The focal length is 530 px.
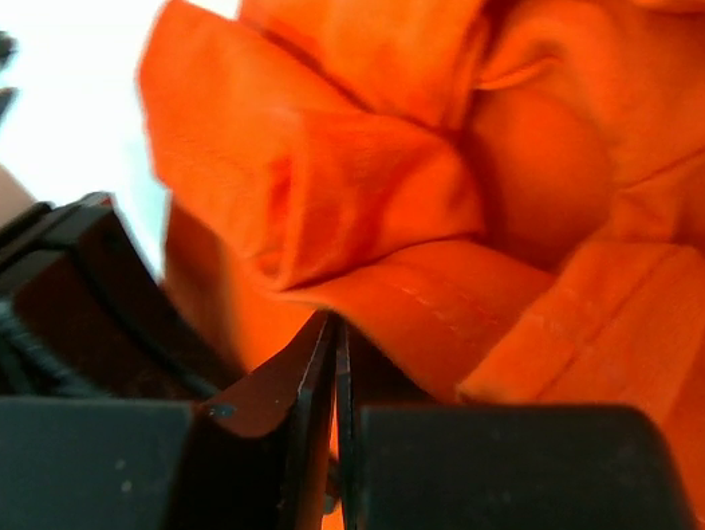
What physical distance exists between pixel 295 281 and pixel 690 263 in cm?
6.9

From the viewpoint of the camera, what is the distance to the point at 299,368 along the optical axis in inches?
3.78

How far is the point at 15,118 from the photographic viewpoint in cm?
44.2

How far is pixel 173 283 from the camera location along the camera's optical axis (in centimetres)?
19.6

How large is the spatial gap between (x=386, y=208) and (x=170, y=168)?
0.238ft

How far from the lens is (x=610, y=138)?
0.08m

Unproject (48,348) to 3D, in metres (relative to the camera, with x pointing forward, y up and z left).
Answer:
(0.135, -0.021, 0.078)

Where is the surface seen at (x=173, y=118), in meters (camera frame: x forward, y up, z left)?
(0.142, 0.040, 0.049)

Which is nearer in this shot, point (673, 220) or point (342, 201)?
point (673, 220)

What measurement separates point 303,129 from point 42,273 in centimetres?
8.8

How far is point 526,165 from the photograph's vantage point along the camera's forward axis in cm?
10.6

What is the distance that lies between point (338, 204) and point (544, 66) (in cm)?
4.5

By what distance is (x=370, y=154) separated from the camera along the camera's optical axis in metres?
0.10

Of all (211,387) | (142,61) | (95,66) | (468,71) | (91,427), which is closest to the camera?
(91,427)

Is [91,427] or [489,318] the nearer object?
[91,427]

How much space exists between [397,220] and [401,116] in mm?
22

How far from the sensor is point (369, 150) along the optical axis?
10.0 centimetres

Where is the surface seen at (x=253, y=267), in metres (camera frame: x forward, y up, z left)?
(0.121, -0.001, 0.023)

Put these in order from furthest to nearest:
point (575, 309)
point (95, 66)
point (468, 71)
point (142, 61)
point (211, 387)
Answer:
point (95, 66)
point (211, 387)
point (142, 61)
point (468, 71)
point (575, 309)

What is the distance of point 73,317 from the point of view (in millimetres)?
144

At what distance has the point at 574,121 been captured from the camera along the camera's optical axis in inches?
3.81

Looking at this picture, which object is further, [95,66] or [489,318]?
[95,66]
